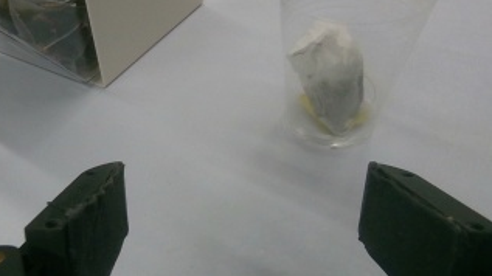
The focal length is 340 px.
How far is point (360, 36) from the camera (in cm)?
13.0
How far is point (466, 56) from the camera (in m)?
0.214
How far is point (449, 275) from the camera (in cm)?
6.8
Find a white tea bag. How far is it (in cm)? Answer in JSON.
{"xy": [329, 76], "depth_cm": 14.9}
